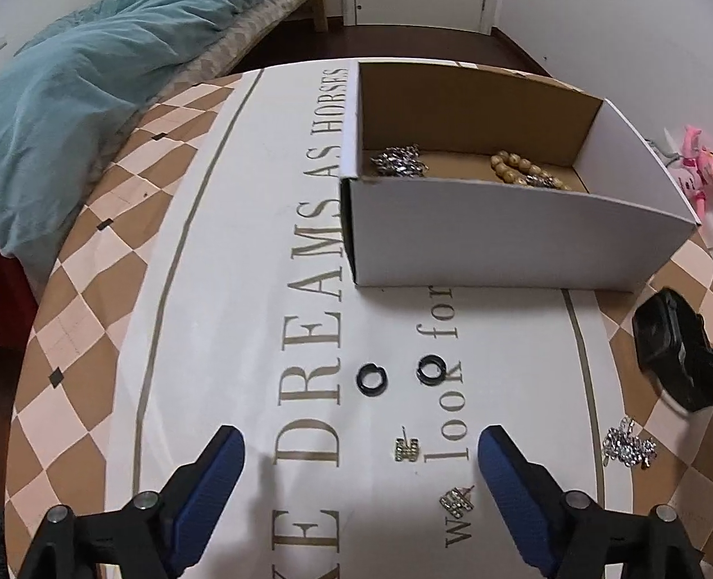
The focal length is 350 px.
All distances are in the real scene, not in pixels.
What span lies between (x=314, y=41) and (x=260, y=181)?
190.2cm

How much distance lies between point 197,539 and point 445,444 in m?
0.104

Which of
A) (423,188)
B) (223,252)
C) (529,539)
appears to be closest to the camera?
(529,539)

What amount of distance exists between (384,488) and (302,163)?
0.205m

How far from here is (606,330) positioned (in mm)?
155

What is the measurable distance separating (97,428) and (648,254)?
308 mm

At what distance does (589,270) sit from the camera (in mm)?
152

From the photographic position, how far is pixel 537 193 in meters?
0.111

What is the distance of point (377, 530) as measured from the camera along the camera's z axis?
11.3 centimetres

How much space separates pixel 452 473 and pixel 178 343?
0.146 meters

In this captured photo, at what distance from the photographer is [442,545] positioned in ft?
0.354

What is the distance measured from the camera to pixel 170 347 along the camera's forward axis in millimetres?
159

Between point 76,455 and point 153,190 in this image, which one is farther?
point 153,190

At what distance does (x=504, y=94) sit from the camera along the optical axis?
0.185m

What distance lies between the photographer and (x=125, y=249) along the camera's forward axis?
0.199 m

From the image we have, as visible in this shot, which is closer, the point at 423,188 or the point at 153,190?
the point at 423,188

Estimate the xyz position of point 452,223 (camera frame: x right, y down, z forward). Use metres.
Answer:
(0.037, -0.026, 0.130)

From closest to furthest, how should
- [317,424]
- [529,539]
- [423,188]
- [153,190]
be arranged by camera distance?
1. [529,539]
2. [423,188]
3. [317,424]
4. [153,190]

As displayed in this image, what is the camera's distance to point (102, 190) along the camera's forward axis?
24.1 cm

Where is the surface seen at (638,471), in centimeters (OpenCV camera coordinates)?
(14.5, 8.6, 11.3)

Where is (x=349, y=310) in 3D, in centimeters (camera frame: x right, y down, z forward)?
(-0.3, 1.0, 16.6)

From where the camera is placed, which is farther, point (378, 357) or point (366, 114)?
point (366, 114)
